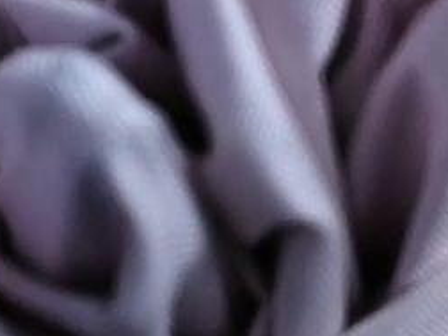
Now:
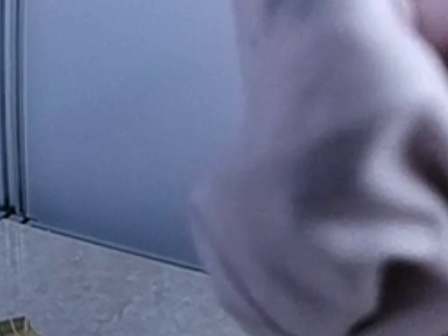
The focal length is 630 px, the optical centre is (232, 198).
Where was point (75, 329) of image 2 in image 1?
out of view
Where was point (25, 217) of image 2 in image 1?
out of view
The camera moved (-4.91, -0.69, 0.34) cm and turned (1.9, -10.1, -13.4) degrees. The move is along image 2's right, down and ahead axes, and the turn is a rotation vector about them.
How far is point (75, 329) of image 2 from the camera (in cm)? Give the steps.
Same point in image 1: out of view, so can't triangulate
Estimated depth ≈ 58.7 cm
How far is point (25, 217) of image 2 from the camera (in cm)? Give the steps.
Same point in image 1: out of view, so can't triangulate
Estimated depth ≈ 83.5 cm
